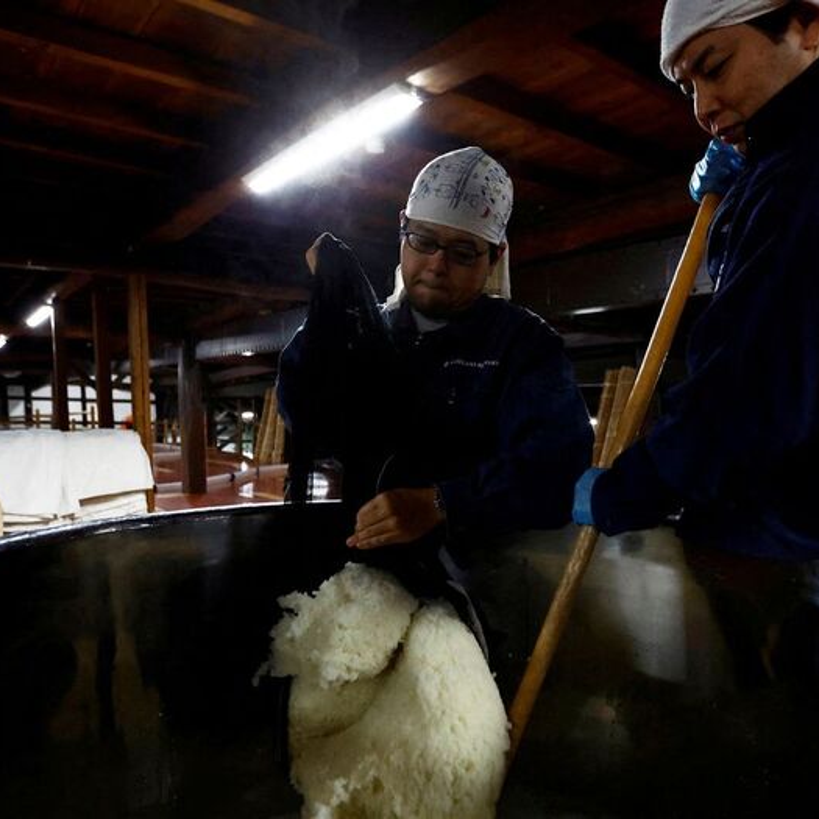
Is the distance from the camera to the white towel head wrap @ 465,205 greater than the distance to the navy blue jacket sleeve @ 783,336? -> Yes.
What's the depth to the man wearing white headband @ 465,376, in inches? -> 57.9 inches.
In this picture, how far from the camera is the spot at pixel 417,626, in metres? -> 1.233 metres.
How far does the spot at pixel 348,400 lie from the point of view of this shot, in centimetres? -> 139.2 centimetres.
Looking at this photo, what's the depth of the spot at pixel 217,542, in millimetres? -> 1418 millimetres.
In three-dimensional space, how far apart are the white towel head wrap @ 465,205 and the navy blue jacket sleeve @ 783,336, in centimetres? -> 78.5 centimetres.
